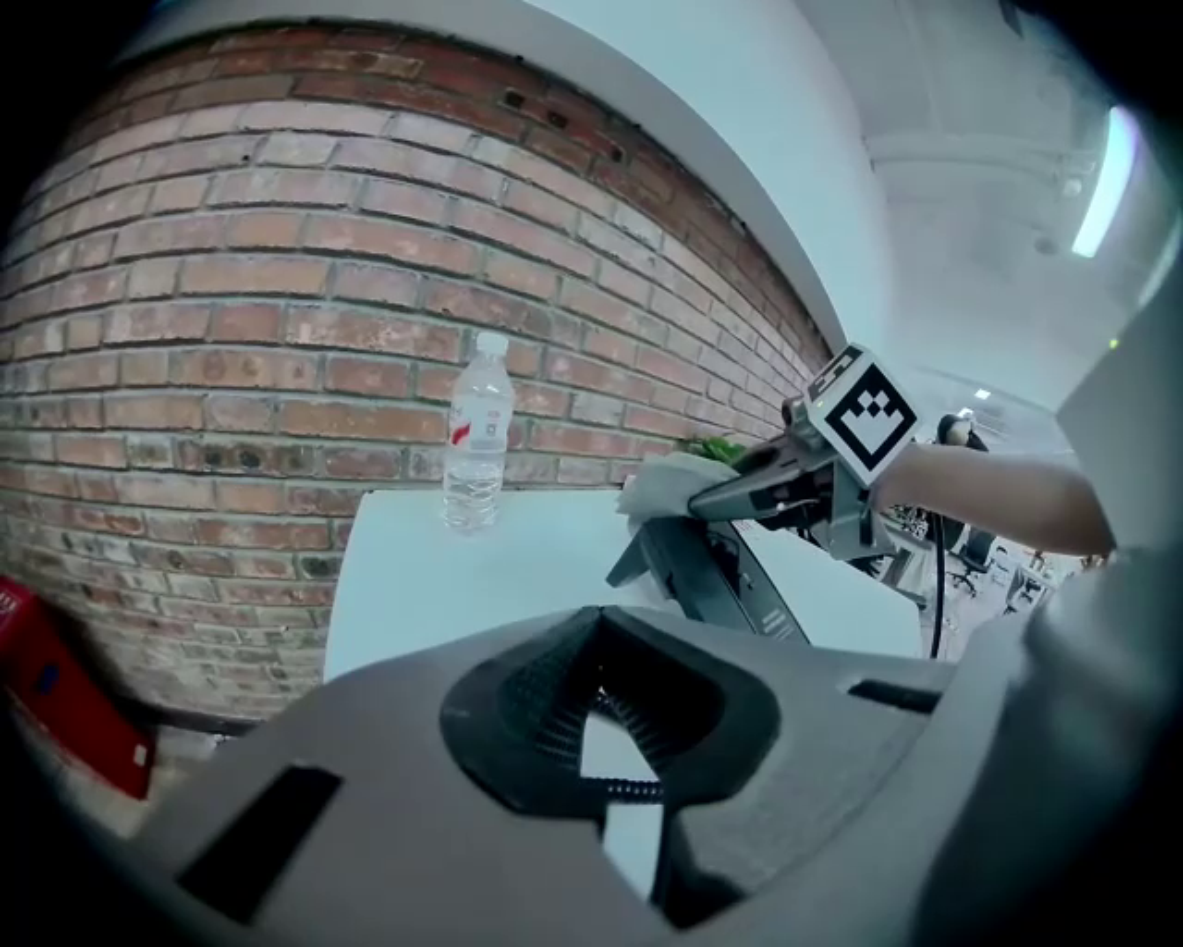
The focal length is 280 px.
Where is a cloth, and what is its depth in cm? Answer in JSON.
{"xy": [664, 491], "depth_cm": 25.8}
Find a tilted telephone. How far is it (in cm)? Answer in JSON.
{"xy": [731, 581], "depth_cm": 22.1}
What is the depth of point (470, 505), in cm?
30.3
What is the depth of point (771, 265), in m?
0.633
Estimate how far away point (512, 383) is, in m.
0.404
